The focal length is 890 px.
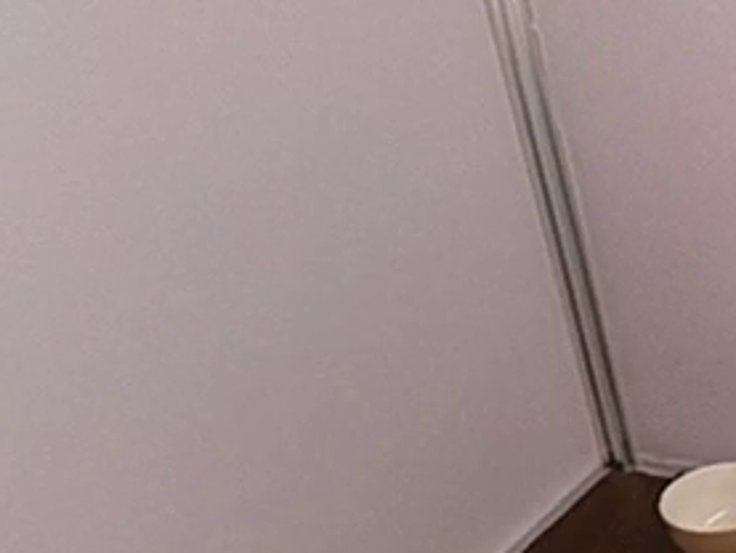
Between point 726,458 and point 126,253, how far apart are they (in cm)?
68.0

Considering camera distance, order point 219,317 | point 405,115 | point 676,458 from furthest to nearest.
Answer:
point 676,458
point 405,115
point 219,317

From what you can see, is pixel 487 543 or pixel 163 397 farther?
pixel 487 543

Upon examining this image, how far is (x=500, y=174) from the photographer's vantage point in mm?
932

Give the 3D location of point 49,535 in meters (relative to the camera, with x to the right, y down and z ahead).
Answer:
(-0.238, 0.177, 0.610)

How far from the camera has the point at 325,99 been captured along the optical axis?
0.79 m

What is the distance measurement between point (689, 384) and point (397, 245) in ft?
1.21

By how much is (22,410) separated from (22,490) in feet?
0.18

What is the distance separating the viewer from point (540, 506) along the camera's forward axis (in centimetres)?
94.5

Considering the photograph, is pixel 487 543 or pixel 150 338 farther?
pixel 487 543

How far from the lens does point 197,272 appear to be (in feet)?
2.32

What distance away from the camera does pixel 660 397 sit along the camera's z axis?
0.97m

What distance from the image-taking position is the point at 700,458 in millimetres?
960

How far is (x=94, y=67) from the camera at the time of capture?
0.66m

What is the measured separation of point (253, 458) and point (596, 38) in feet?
1.73

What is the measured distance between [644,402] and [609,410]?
44mm

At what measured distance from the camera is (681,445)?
0.97 meters

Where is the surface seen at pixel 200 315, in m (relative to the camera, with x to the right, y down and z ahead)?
(-0.133, 0.028, 0.705)

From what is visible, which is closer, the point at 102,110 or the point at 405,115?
the point at 102,110

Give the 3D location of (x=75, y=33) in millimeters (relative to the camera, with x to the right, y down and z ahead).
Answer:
(-225, -186, 647)

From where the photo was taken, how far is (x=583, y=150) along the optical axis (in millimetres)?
935

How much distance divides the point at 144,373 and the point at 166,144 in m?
0.18

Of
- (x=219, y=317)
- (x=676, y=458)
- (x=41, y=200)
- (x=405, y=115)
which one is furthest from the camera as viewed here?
(x=676, y=458)
